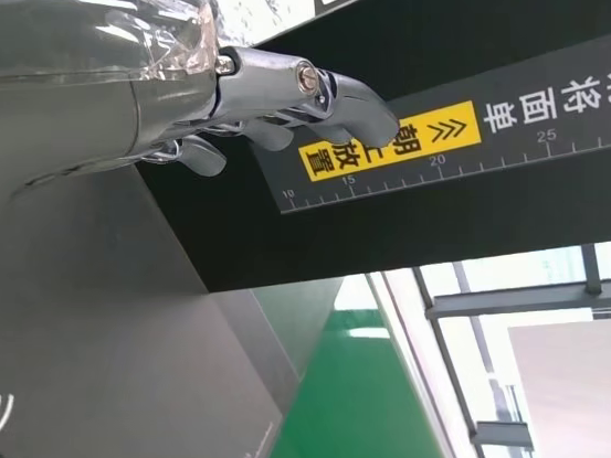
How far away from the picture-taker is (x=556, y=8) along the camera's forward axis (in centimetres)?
17.4

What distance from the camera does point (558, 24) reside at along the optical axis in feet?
0.577

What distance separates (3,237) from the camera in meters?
0.201

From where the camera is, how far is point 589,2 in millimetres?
170
